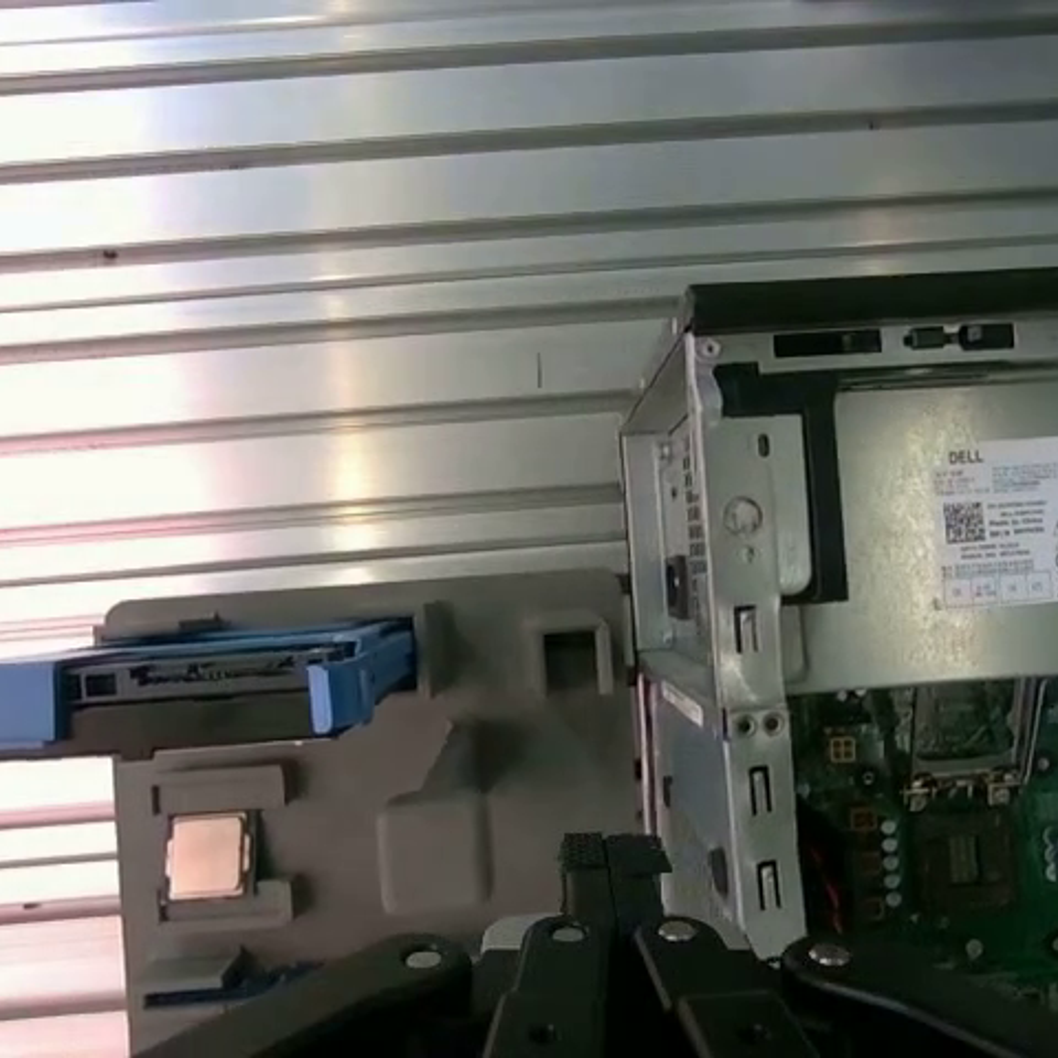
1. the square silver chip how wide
About 3 cm.
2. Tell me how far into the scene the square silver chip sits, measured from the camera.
About 35 cm.
